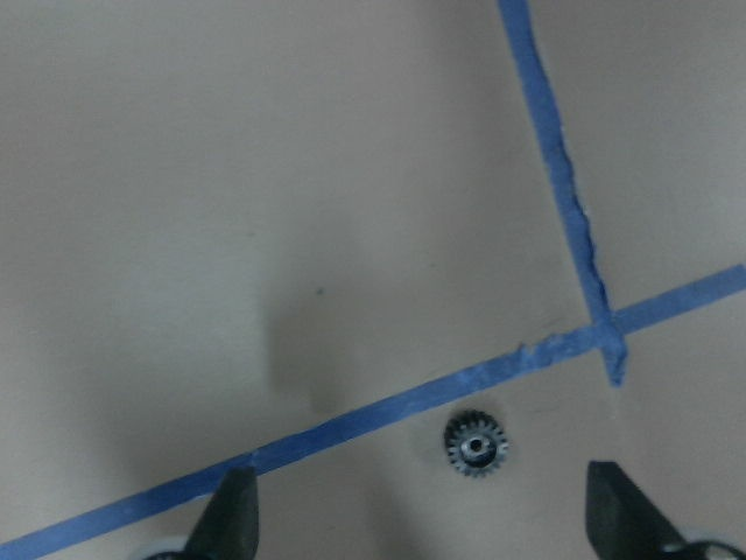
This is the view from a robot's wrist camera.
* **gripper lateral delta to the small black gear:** Right by 2.4 centimeters.
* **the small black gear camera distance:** 20.0 centimeters.
